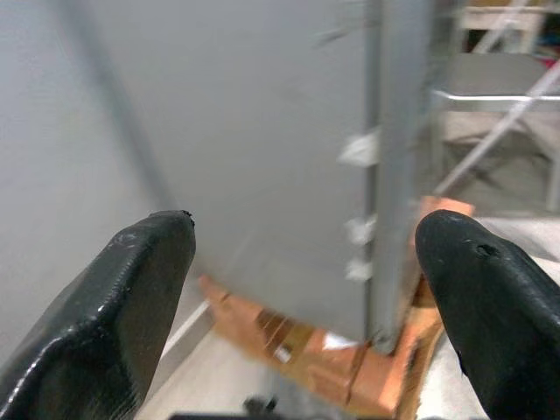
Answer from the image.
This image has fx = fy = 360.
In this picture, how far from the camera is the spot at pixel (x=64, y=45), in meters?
0.510 m
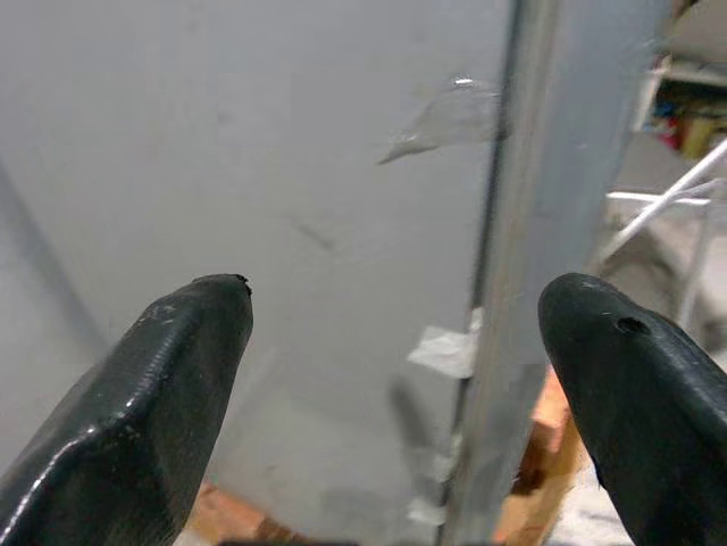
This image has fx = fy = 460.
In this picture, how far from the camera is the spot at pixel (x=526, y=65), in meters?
0.151 m
